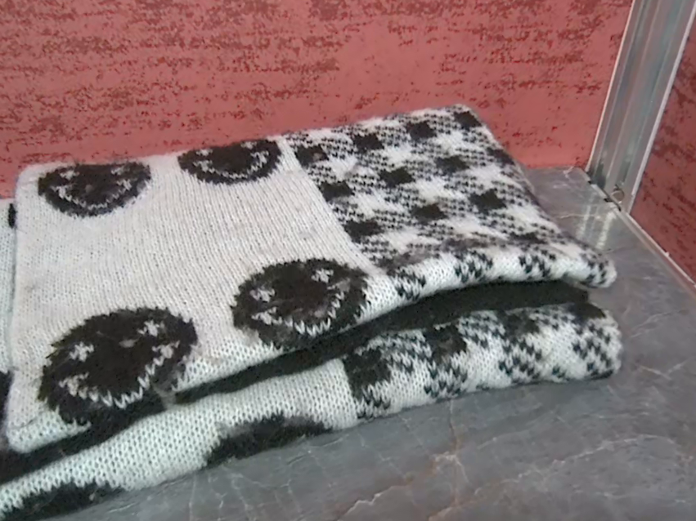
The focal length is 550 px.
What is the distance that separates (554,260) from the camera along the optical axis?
28.2cm

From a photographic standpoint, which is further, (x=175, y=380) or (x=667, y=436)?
(x=667, y=436)

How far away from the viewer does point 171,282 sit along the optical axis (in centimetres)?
27.2

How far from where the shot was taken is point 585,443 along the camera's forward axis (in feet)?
0.809

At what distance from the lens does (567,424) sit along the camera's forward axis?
0.256 metres

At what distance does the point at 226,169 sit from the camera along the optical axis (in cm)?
35.6

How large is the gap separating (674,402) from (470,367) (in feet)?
0.353

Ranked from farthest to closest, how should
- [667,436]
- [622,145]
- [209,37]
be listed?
1. [622,145]
2. [209,37]
3. [667,436]

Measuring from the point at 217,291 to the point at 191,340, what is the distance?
36 millimetres

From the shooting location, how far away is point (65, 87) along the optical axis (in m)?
0.418

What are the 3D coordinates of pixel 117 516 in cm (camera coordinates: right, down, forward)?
(-9.6, 10.0, 22.3)

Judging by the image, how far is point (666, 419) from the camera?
0.257m

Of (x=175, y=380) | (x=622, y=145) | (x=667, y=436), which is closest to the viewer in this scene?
(x=175, y=380)

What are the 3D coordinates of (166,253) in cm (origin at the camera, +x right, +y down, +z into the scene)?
(-9.4, -0.2, 29.1)

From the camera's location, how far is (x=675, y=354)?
0.293m

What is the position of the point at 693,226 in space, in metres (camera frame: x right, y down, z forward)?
(0.269, -0.023, 0.422)

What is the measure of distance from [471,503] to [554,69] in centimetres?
35.6

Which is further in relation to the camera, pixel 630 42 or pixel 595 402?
pixel 630 42

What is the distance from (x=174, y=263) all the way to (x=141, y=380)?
79 mm

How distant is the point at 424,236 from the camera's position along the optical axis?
0.976ft

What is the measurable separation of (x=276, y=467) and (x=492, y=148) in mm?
250

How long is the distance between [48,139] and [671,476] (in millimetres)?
454
